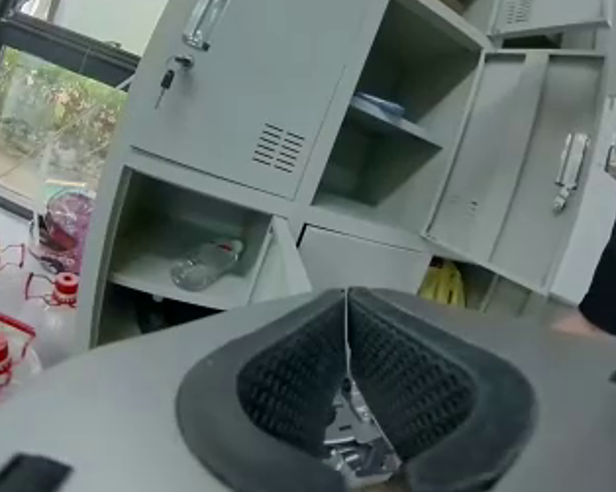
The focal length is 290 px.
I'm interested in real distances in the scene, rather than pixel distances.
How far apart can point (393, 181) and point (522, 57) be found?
0.438 metres

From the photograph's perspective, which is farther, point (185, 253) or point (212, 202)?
point (212, 202)

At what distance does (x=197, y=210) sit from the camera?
2.886ft

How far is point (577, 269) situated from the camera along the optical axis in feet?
2.342

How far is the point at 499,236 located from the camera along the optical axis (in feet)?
1.556

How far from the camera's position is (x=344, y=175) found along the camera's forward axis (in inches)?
36.34

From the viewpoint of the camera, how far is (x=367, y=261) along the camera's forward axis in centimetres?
56.7

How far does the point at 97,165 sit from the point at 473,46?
1.392 meters

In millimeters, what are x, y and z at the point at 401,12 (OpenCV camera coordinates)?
(182, -459, 446)

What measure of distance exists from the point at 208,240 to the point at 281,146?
1.559 feet

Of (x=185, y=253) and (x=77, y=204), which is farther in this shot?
(x=77, y=204)

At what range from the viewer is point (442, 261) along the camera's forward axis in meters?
0.809

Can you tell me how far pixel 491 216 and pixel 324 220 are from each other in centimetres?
30.6

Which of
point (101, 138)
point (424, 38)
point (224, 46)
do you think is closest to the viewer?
point (224, 46)

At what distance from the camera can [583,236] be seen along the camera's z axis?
0.685 m

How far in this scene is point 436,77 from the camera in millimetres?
624

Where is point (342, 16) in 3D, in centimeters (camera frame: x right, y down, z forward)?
(4.8, -36.6, 37.8)

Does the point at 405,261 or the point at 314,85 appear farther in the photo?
the point at 405,261

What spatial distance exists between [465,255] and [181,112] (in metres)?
0.545

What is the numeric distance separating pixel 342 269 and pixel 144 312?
0.466 meters

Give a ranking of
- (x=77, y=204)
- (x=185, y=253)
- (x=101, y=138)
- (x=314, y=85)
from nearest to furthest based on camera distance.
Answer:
(x=314, y=85) → (x=185, y=253) → (x=77, y=204) → (x=101, y=138)

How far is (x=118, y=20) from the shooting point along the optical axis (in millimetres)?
869

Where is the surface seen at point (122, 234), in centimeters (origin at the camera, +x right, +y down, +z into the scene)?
(-43.8, -0.7, 66.9)
